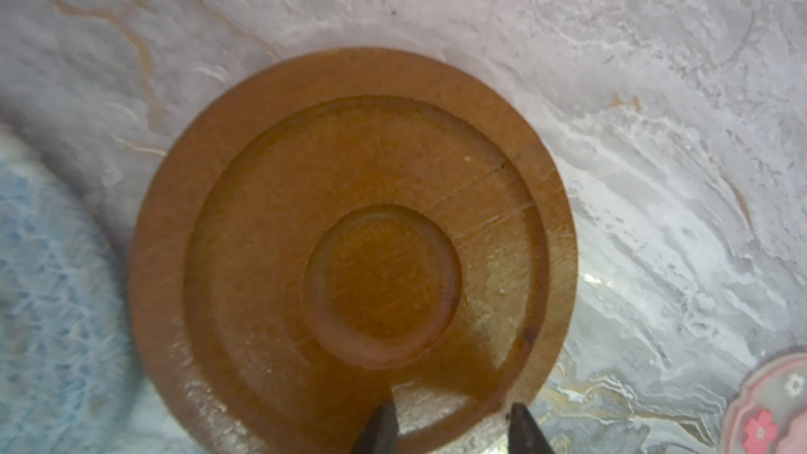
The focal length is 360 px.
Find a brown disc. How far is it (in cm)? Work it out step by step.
Position in the image: (353, 256)
Edge pixels: (129, 280), (576, 259)
Span in pixels = sqrt((576 - 129)^2 + (280 - 259)^2) = 447 px
True span ≈ 11.3 cm
Depth = focal length * true span / span in pixels = 360 * 11.3 / 447 = 9.1 cm
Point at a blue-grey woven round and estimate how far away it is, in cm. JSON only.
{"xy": [44, 367], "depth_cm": 8.1}
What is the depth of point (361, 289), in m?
0.096
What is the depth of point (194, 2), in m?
0.082
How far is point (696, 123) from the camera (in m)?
0.118
